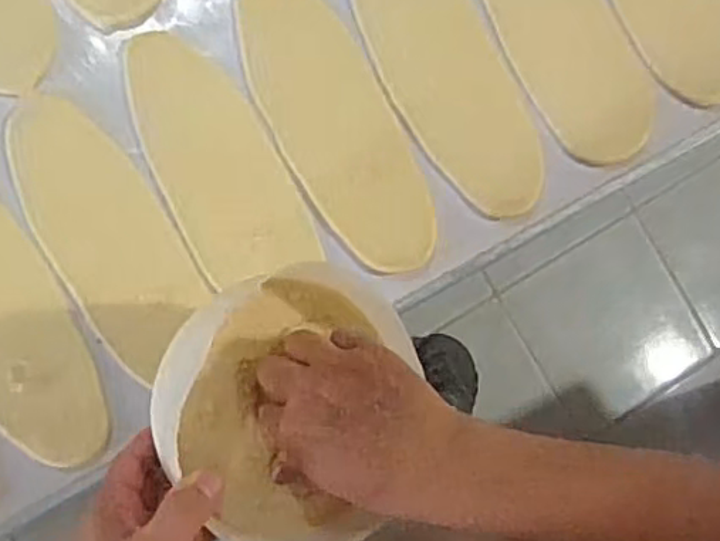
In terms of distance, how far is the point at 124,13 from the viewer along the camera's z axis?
2.082 feet

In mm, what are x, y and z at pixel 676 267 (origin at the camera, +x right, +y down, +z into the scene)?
(609, 2, 1549)

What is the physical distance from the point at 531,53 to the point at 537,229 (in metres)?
0.14

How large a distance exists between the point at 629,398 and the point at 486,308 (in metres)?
0.34

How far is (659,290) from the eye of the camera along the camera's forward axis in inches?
60.20

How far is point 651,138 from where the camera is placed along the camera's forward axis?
2.116ft

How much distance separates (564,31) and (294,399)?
391 mm

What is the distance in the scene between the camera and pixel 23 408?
0.57 meters

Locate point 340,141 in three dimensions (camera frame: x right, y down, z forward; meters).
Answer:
(-0.014, -0.091, 0.616)

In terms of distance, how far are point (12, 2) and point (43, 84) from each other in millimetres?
59

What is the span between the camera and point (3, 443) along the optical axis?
57.1 centimetres

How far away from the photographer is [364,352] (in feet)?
1.46

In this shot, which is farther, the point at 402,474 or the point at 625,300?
the point at 625,300

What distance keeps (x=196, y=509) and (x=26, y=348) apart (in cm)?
24.2

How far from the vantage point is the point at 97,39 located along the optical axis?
61.3 cm

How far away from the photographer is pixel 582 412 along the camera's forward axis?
1.51 metres

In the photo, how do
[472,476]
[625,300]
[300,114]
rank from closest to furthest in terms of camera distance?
1. [472,476]
2. [300,114]
3. [625,300]

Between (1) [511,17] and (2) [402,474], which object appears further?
(1) [511,17]

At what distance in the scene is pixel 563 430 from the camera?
151.4 centimetres

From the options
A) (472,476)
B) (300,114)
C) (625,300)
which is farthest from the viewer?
(625,300)

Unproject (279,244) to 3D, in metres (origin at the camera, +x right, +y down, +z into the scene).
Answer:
(-0.063, -0.016, 0.650)

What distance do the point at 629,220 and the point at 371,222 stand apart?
1.05 metres
